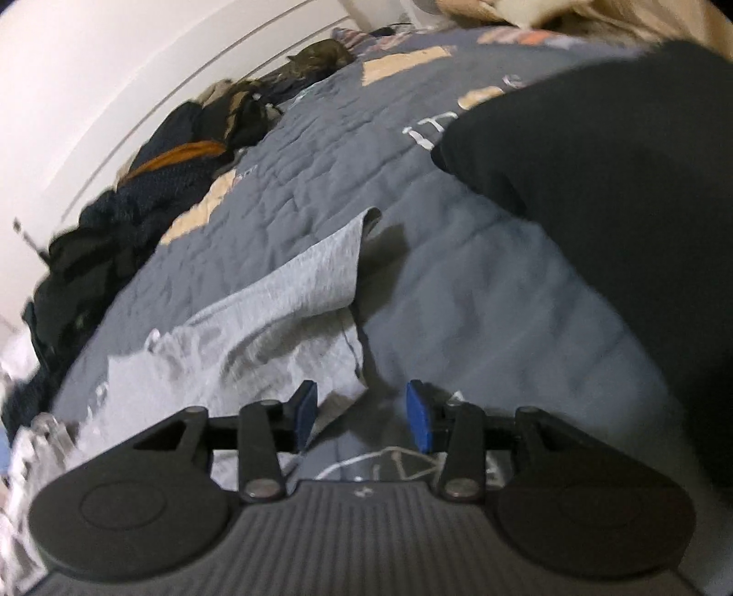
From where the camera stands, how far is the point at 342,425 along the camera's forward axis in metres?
0.167

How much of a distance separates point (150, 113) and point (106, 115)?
245mm

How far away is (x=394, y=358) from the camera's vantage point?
0.175m

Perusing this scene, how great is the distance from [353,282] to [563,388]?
125mm

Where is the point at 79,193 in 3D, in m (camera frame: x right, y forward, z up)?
(-1.416, 1.200, 0.576)

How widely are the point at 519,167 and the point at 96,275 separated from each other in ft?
2.523

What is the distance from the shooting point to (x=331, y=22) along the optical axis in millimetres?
1095

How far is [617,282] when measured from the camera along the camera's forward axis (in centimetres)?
11.0

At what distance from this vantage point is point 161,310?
39.9 cm

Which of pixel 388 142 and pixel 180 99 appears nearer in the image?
pixel 388 142

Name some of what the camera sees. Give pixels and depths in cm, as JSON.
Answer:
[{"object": "quilt", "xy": [480, 298], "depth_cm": 16.8}]

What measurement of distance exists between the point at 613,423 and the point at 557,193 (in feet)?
0.325

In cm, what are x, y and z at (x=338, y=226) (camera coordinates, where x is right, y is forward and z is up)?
(-2.0, 27.6, 6.7)

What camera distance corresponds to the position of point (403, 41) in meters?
0.771

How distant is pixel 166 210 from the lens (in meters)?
0.642

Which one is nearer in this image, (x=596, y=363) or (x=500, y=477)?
(x=500, y=477)

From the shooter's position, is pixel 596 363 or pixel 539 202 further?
pixel 539 202

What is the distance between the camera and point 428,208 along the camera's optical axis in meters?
0.229
